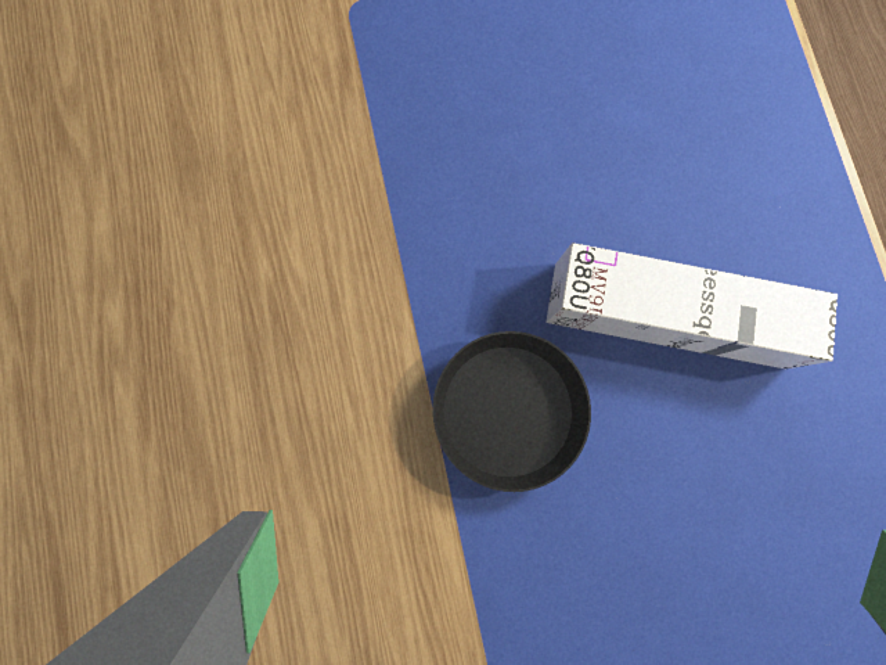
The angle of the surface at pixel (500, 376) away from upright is 90 degrees.
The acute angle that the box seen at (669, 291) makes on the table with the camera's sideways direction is 11 degrees.
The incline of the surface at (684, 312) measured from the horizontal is 0 degrees.
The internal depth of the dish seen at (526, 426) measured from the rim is 0.021 meters.
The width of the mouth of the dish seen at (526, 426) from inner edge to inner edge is 0.107 meters.
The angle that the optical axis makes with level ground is 80 degrees.
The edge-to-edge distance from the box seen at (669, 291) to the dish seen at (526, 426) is 0.017 meters.
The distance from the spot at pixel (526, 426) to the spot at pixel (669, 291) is 0.135 meters.
